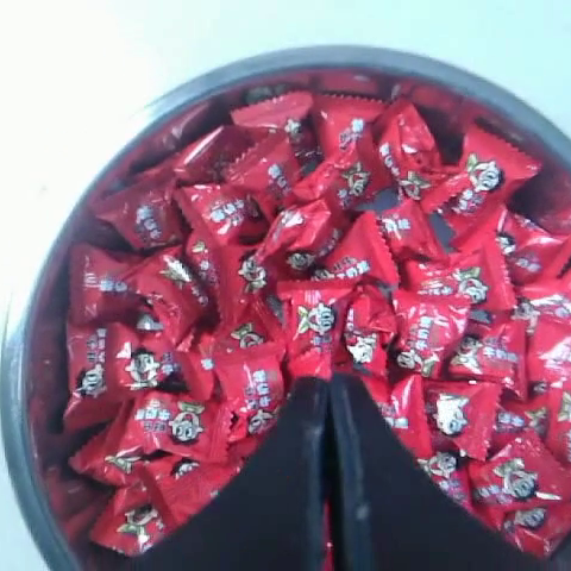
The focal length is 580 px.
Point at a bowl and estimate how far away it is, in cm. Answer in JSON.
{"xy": [449, 95], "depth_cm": 21.9}
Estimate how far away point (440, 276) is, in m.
0.23
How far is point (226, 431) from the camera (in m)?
0.23
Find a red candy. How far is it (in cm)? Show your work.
Position in the image: (459, 407)
Endpoints: (426, 409), (492, 423)
Size in pixels = sqrt((492 - 426)^2 + (423 - 409)^2) = 67 px
Real size: about 2.5 cm
Distance from the camera = focal length * real size / size in pixels = 580 * 2.5 / 67 = 21.6 cm
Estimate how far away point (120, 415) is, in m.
0.22
